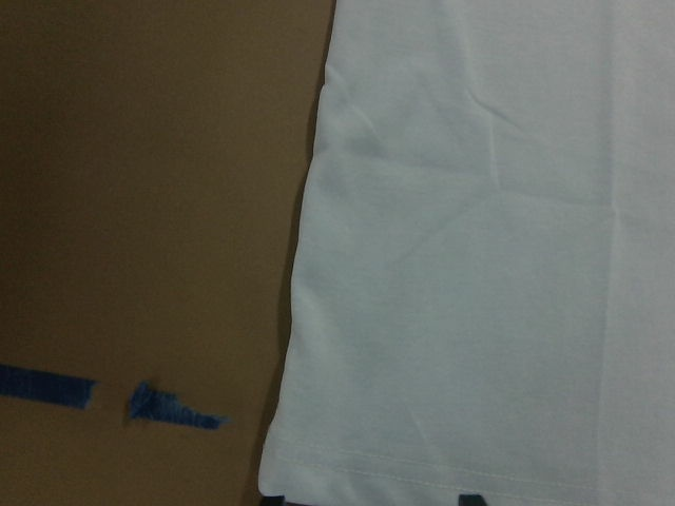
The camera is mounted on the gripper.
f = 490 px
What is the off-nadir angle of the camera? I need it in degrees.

14°

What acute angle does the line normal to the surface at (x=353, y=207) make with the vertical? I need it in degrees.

0°

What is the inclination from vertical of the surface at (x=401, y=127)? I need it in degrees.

90°

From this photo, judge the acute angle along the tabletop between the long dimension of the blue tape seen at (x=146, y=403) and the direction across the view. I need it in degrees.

23°

